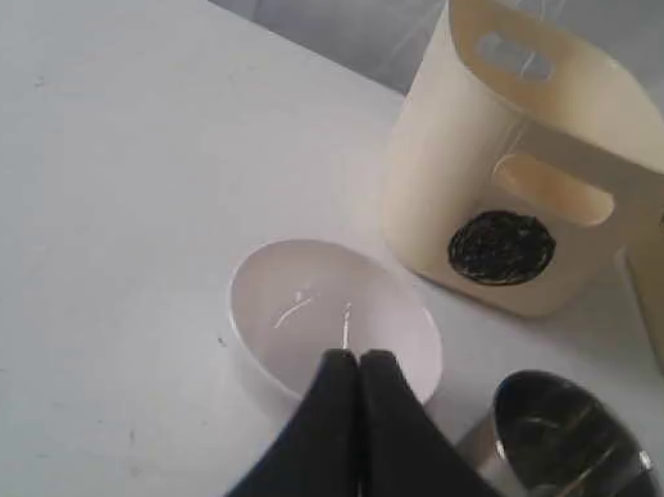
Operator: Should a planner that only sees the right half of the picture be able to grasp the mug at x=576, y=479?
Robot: yes
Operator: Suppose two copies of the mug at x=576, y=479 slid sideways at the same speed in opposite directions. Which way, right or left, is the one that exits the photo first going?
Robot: right
